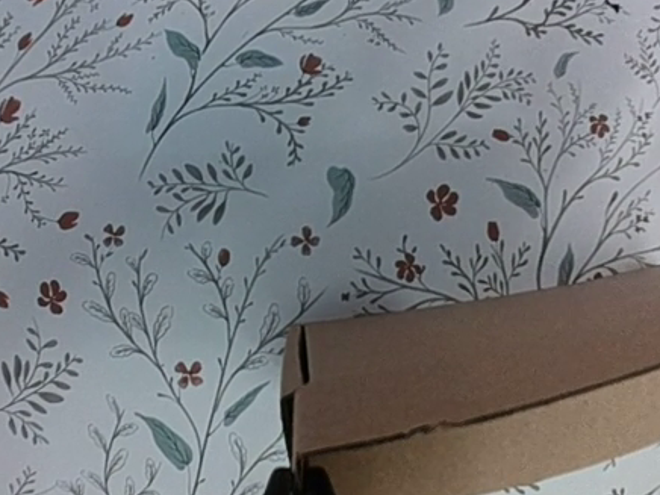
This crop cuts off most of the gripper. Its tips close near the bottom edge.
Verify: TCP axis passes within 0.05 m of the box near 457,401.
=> Yep.
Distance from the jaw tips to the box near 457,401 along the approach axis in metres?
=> 0.017
